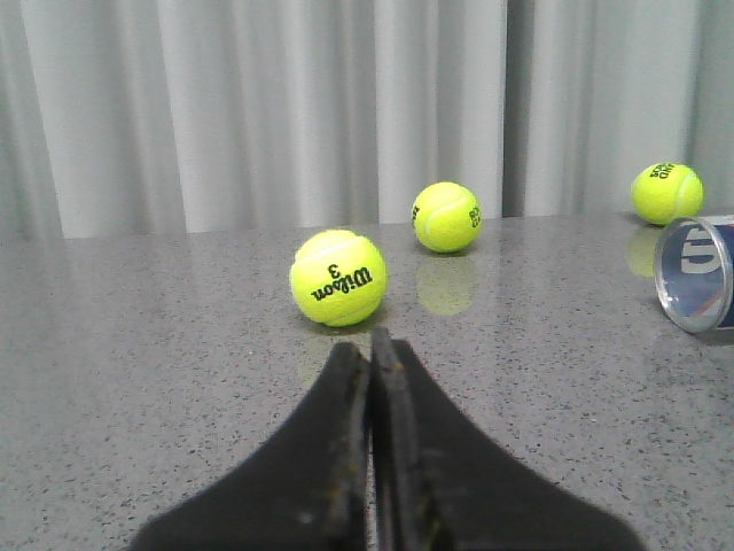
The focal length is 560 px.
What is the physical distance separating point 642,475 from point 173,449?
0.214 metres

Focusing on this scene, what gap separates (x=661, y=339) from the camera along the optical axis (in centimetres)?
36.0

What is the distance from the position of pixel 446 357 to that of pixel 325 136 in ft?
1.208

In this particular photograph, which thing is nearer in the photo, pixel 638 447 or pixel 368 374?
pixel 368 374

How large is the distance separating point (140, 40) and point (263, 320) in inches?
15.06

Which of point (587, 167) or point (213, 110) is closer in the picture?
point (213, 110)

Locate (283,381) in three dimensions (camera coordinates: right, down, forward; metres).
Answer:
(-0.050, 0.077, 0.331)

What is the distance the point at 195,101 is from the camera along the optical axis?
626 millimetres

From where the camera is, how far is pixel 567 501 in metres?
0.061

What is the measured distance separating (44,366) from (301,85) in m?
0.381

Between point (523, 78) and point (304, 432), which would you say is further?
point (523, 78)

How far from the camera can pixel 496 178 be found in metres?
0.660

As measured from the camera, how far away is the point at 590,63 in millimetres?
660

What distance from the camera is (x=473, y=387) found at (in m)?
0.314

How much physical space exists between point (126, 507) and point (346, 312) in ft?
0.573

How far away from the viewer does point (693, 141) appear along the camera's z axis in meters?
0.690

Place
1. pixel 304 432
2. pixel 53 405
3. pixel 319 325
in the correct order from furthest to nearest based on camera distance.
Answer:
pixel 319 325 > pixel 53 405 > pixel 304 432

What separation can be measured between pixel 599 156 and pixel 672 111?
9.0cm

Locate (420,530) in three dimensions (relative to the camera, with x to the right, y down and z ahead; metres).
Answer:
(0.006, 0.032, 0.065)

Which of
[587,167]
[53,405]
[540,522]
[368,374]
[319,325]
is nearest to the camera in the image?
[540,522]

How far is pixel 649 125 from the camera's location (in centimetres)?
65.7

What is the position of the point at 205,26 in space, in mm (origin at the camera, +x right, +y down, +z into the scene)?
(-175, -241, 612)

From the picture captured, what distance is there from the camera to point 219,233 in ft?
2.176
